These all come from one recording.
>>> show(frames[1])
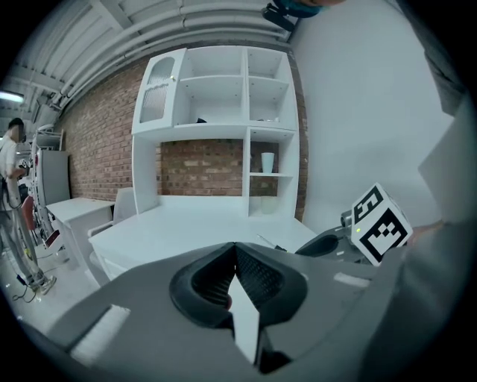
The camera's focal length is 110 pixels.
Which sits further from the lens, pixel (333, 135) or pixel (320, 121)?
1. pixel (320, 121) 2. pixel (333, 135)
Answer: 1
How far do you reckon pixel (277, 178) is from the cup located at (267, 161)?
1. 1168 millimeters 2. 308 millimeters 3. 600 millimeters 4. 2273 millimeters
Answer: 2
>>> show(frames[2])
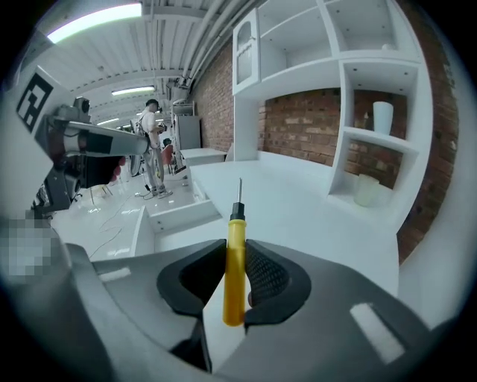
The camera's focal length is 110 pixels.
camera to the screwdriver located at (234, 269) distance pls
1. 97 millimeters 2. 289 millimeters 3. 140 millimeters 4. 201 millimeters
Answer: 1
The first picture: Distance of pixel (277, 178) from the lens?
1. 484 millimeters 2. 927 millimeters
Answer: 2
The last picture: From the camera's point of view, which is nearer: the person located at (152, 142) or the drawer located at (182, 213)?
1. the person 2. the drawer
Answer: 2
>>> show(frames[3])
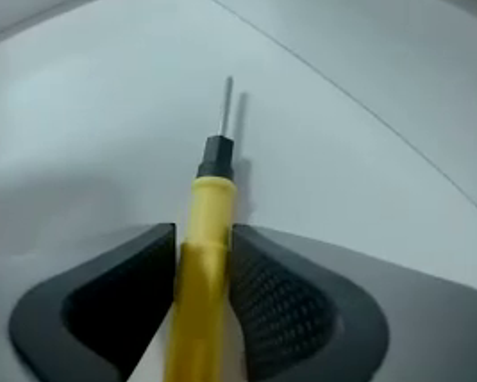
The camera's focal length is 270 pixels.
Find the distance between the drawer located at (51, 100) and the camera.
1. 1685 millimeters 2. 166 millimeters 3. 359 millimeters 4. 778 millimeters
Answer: 2
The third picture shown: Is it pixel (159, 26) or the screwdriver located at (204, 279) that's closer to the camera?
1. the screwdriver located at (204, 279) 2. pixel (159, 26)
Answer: 1
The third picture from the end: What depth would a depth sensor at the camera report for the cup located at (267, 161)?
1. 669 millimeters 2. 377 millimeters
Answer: 1
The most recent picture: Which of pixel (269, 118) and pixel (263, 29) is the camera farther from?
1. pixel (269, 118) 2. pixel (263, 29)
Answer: 2
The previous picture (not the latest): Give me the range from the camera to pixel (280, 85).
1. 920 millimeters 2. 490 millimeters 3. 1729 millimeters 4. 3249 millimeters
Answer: 2
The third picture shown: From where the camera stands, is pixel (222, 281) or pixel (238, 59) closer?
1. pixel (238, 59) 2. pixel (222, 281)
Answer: 2
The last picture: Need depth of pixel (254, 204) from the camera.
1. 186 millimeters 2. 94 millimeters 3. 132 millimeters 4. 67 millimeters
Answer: 3
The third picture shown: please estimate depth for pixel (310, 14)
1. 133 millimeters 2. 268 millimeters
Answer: 1
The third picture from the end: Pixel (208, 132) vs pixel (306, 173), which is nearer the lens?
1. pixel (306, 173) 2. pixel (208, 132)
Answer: 2
